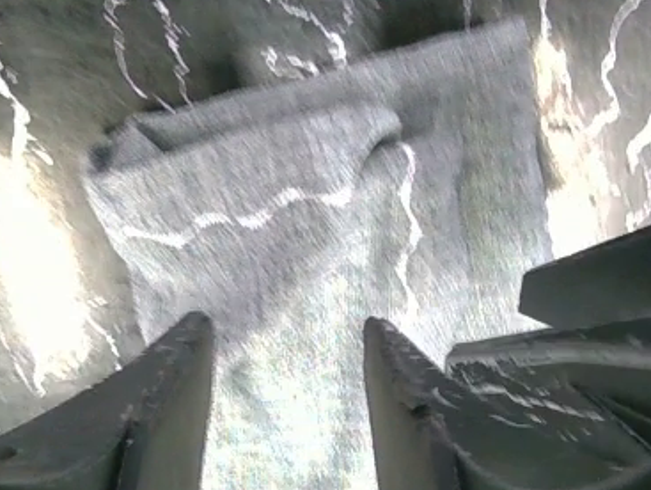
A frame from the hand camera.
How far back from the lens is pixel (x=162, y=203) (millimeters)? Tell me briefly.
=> I'd say 174 mm.
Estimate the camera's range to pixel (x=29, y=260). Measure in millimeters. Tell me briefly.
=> Close to 208 mm.
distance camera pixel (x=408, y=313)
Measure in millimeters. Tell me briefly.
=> 209 mm.
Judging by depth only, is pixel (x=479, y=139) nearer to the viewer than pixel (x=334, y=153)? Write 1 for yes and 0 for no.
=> 0
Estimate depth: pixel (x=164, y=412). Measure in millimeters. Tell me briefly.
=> Pixel (x=164, y=412) sits about 98 mm away.
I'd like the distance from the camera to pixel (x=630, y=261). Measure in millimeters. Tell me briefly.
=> I'd estimate 163 mm.
